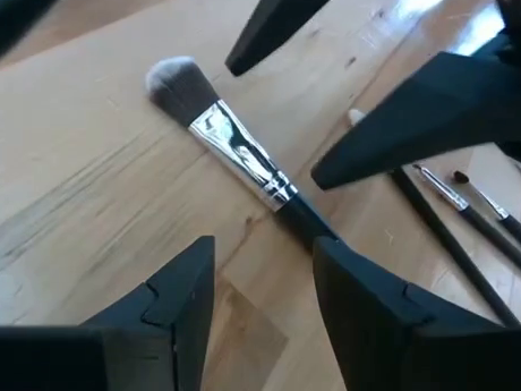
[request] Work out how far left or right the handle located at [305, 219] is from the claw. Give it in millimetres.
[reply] right: 17
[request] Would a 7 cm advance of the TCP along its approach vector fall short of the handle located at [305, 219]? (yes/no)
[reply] no
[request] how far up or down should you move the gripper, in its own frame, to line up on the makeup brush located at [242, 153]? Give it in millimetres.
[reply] up: 20
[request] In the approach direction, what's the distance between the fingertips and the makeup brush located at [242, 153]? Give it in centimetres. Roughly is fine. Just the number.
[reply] 4
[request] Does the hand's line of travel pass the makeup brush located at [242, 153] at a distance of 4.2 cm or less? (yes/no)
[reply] yes
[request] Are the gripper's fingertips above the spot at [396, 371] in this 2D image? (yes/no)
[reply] yes
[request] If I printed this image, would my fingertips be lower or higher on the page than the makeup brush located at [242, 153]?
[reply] lower
